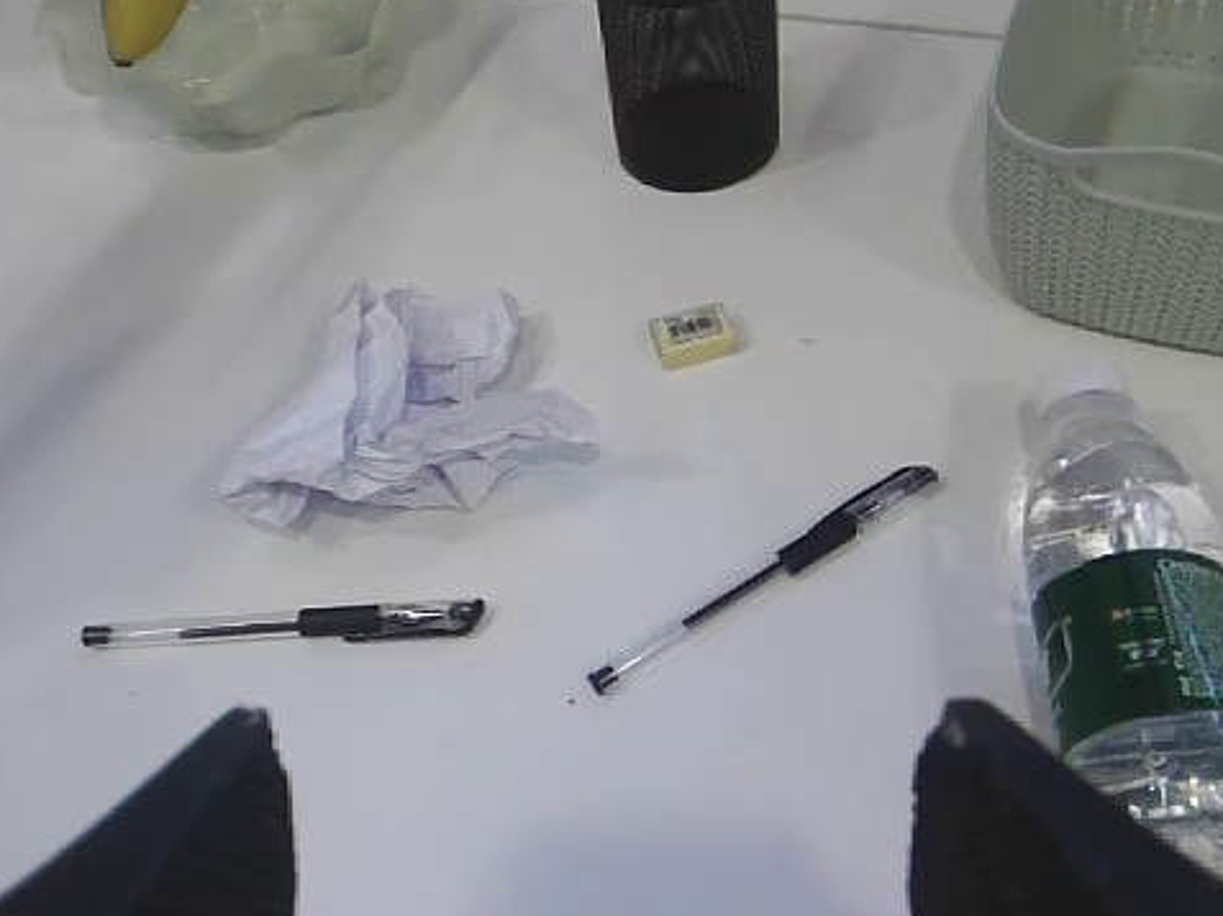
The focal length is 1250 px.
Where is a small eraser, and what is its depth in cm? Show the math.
Pixel: (698, 332)
Edge pixels: (657, 347), (731, 325)
Size in the image = √((731 - 657)² + (347 - 325)²) = 77 px
Actual size ≈ 3.2 cm
Distance = focal length × actual size / size in the image = 1250 × 3.2 / 77 = 51.9 cm
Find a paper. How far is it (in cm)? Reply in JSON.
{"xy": [398, 422], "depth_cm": 46.4}
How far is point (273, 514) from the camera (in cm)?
46.9
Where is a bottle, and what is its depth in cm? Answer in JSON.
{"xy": [1160, 701], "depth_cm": 34.5}
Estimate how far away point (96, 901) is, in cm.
8.3
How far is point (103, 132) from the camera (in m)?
0.700
